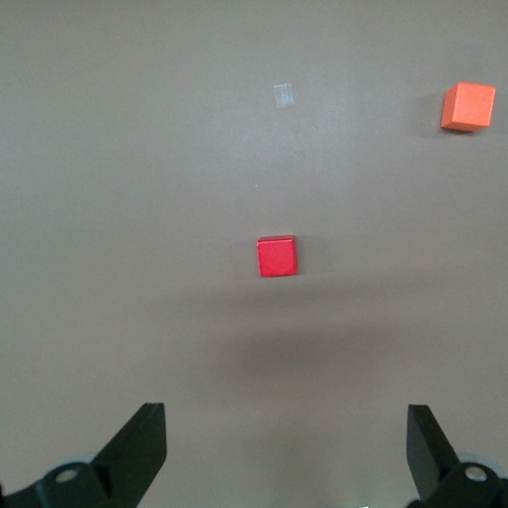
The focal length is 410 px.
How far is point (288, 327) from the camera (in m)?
0.61
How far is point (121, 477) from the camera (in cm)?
11.8
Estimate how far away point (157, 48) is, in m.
0.54
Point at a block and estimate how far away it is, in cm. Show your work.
Position in the image: (469, 101)
Opposite edges: (444, 103), (492, 110)
Apparent size = √((492 − 444)² + (110 − 103)²) = 49 px
Real size ≈ 6.0 cm
Depth = focal length × real size / apparent size = 410 × 6.0 / 49 = 50.2 cm
